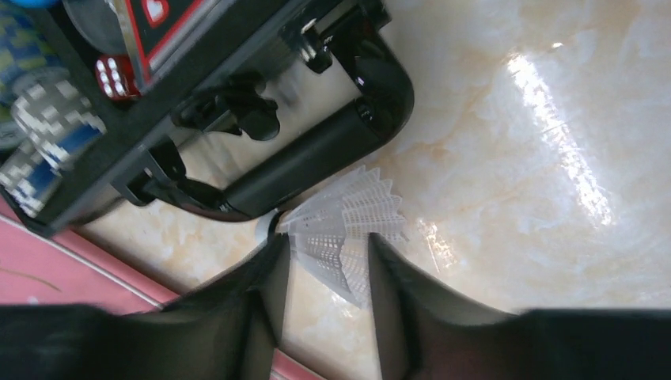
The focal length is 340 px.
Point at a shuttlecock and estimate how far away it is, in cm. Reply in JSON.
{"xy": [350, 211], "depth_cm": 16.5}
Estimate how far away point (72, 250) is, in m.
0.256
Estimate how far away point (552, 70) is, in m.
0.139
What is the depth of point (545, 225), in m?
0.158
